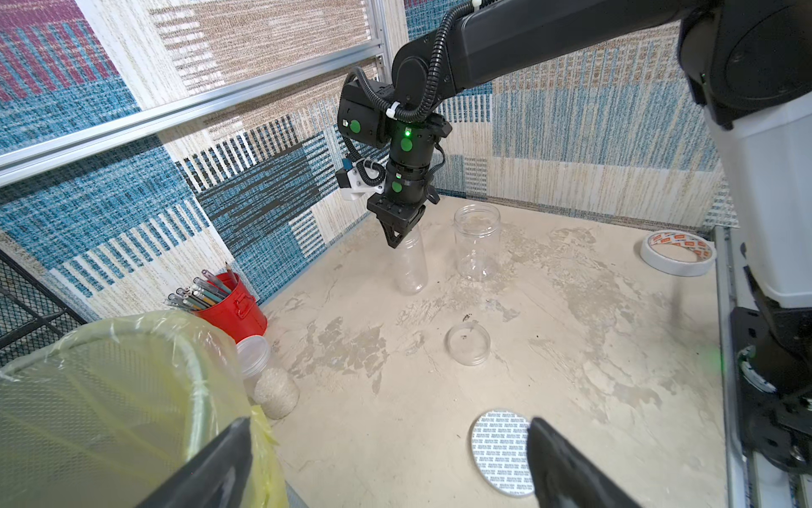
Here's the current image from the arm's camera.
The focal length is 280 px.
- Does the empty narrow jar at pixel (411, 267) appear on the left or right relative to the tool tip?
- right
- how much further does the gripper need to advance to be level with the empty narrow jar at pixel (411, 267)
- 0.386 m
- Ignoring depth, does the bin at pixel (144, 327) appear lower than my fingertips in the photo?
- no
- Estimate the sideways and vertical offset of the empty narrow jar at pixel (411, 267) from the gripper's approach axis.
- right: 0.033 m / down: 0.179 m
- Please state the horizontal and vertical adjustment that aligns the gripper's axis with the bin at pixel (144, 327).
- left: 0.179 m / down: 0.053 m
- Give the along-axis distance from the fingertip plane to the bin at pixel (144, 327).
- 0.096 m
